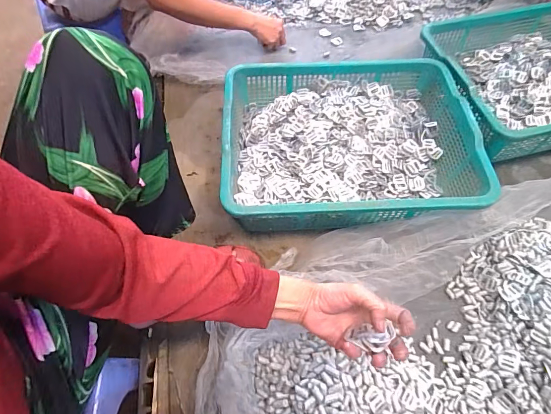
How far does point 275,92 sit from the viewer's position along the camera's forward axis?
811 mm

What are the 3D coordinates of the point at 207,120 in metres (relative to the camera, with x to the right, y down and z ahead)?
(-0.167, -0.210, 0.845)

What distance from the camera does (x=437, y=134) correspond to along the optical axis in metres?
0.761

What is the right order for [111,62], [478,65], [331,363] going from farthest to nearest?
[478,65], [331,363], [111,62]

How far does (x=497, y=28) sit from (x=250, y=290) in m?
1.013

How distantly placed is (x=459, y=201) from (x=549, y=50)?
615mm

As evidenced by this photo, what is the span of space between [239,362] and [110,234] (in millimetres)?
249

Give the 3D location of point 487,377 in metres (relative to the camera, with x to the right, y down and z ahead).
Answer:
(0.325, 0.262, 0.531)

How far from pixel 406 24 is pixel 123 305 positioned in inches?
44.55

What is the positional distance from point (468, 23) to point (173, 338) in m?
1.021

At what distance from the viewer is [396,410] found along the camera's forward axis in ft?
1.580

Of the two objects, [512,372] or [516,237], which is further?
[516,237]

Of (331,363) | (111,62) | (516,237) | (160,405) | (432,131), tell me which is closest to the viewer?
(111,62)

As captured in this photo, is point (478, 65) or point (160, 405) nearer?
point (160, 405)

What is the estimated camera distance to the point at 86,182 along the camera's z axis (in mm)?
334

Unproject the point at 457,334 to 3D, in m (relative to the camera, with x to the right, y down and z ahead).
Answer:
(0.306, 0.215, 0.582)

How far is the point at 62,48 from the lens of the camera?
30.3cm

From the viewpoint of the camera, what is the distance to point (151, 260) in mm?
338

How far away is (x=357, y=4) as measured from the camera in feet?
3.594

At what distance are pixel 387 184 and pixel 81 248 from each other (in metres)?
0.583

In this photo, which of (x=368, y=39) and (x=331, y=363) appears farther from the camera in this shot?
(x=368, y=39)

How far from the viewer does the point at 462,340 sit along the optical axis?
577 mm

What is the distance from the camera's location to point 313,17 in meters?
1.086
